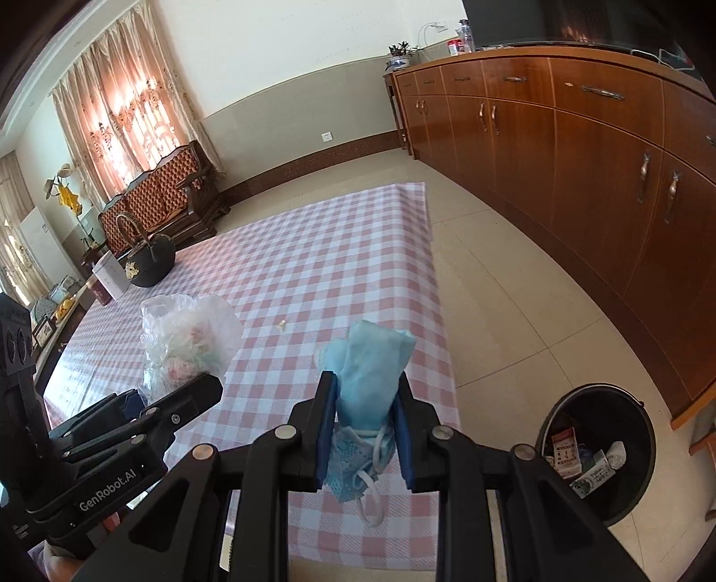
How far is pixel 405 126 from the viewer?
6.045ft

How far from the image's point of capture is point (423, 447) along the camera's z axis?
0.07 metres

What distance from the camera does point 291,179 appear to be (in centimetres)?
242.0

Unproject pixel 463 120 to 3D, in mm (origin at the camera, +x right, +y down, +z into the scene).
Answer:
(490, -898, 1017)

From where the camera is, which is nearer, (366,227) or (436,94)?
(366,227)

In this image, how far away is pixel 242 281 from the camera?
0.37 m

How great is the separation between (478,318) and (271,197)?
2101mm

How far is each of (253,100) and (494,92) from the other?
6.946ft

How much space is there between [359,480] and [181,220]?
2.31 m

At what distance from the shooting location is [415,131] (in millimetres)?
1670

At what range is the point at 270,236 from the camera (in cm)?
45.6

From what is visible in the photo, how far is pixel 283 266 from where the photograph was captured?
0.36 m

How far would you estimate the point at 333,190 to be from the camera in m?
1.86

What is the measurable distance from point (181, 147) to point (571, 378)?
10.199 feet

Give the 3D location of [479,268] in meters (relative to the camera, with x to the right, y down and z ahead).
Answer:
(0.425, -0.142, 0.912)

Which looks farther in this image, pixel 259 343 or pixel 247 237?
pixel 247 237

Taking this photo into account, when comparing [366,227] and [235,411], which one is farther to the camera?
[366,227]

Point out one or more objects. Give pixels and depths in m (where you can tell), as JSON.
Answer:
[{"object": "bunched blue face mask", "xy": [367, 363], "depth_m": 0.095}, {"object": "black trash bin", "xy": [600, 452]}]
